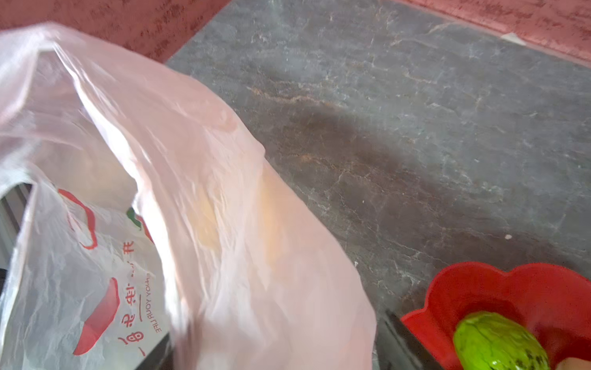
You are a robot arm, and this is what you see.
How much more remote from the camera is point (230, 51) than point (308, 105)? Give it in metres. Answer: Approx. 0.084 metres.
Am I right that point (464, 149) is closer to the camera than point (438, 355), or not? Answer yes or no. Answer: No.
How far away from the viewer does point (569, 355) sit? Give it in metres. Answer: Approx. 0.281 metres.
